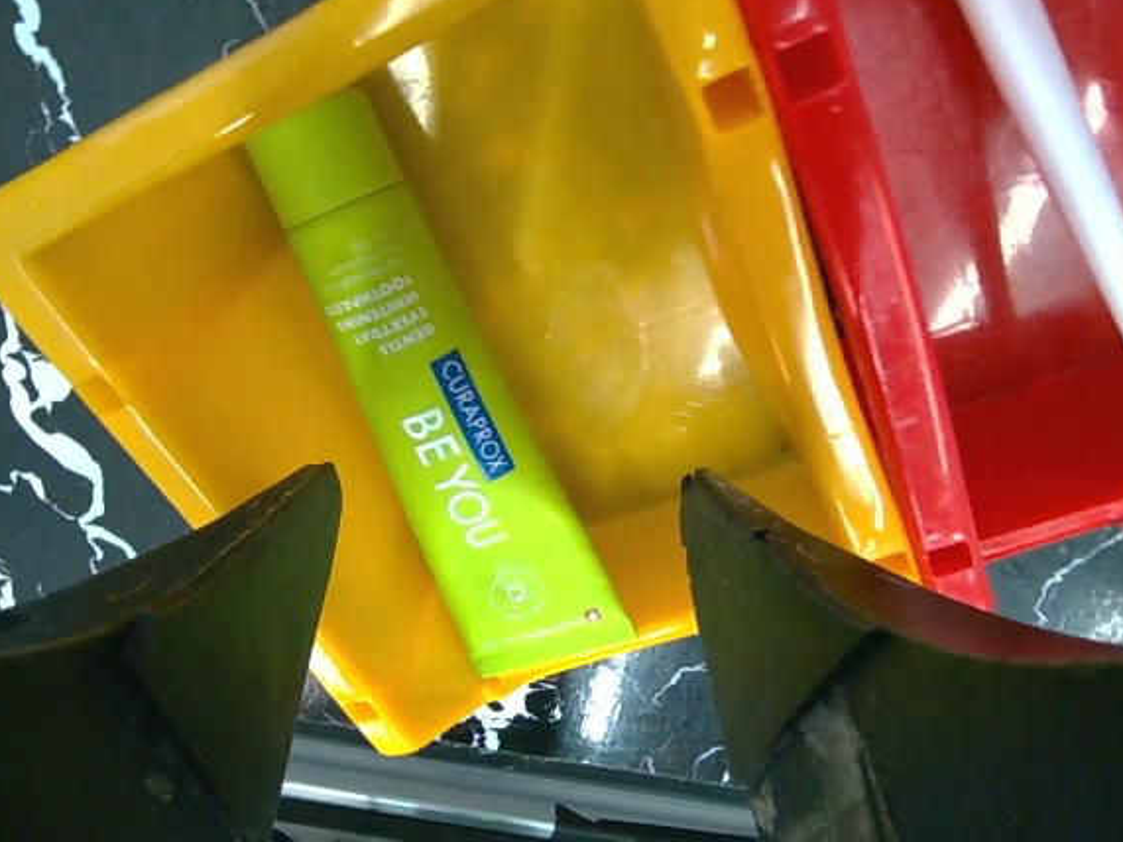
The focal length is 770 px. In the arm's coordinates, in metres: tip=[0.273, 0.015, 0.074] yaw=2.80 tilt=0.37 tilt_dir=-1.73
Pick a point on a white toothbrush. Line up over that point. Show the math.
White toothbrush: pixel (1043, 71)
Going straight down, the gripper lands at: (518, 389)
Error right in the image ≈ 0.097 m
Error up in the image ≈ 0.072 m
Image right, in the arm's axes = (cos(yaw), sin(yaw)) = (cos(2.80), sin(2.80)) = (-0.942, 0.335)
Image up, in the arm's axes = (-sin(yaw), cos(yaw)) = (-0.335, -0.942)
Move = error right × image right + error up × image up = 0.097 × (-0.942, 0.335) + 0.072 × (-0.335, -0.942) = (-0.115, -0.035) m
Target = tip + move = (0.273, 0.015) + (-0.115, -0.035) = (0.158, -0.020) m
Distance to move = √((-0.115)² + (-0.035)²) = 0.120 m
Already lined up (within 0.02 m)? 0.120 ≥ 0.02, so no
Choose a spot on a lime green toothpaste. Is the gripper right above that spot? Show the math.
Lime green toothpaste: pixel (421, 406)
Going straight down, the gripper lands at: (518, 389)
Error right in the image ≈ -0.021 m
Error up in the image ≈ 0.000 m
Image right, in the arm's axes = (cos(yaw), sin(yaw)) = (cos(2.80), sin(2.80)) = (-0.942, 0.335)
Image up, in the arm's axes = (-sin(yaw), cos(yaw)) = (-0.335, -0.942)
Move = error right × image right + error up × image up = -0.021 × (-0.942, 0.335) + 0.000 × (-0.335, -0.942) = (0.020, -0.007) m
Target = tip + move = (0.273, 0.015) + (0.020, -0.007) = (0.293, 0.008) m
Distance to move = √(0.020² + (-0.007)²) = 0.021 m
Lined up (within 0.02 m)? 0.021 ≥ 0.02, so no
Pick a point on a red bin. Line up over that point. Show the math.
Red bin: pixel (866, 193)
Going straight down, the gripper lands at: (518, 389)
Error right in the image ≈ 0.049 m
Error up in the image ≈ 0.061 m
Image right, in the arm's axes = (cos(yaw), sin(yaw)) = (cos(2.80), sin(2.80)) = (-0.942, 0.335)
Image up, in the arm's axes = (-sin(yaw), cos(yaw)) = (-0.335, -0.942)
Move = error right × image right + error up × image up = 0.049 × (-0.942, 0.335) + 0.061 × (-0.335, -0.942) = (-0.067, -0.041) m
Target = tip + move = (0.273, 0.015) + (-0.067, -0.041) = (0.206, -0.026) m
Distance to move = √((-0.067)² + (-0.041)²) = 0.079 m
Already lined up (within 0.02 m)? 0.079 ≥ 0.02, so no
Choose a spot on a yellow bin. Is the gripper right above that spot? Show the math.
Yellow bin: pixel (140, 333)
Going straight down, the gripper lands at: (518, 389)
Error right in the image ≈ -0.069 m
Error up in the image ≈ 0.026 m
Image right, in the arm's axes = (cos(yaw), sin(yaw)) = (cos(2.80), sin(2.80)) = (-0.942, 0.335)
Image up, in the arm's axes = (-sin(yaw), cos(yaw)) = (-0.335, -0.942)
Move = error right × image right + error up × image up = -0.069 × (-0.942, 0.335) + 0.026 × (-0.335, -0.942) = (0.056, -0.048) m
Target = tip + move = (0.273, 0.015) + (0.056, -0.048) = (0.329, -0.033) m
Distance to move = √(0.056² + (-0.048)²) = 0.074 m
Lined up (within 0.02 m)? 0.074 ≥ 0.02, so no
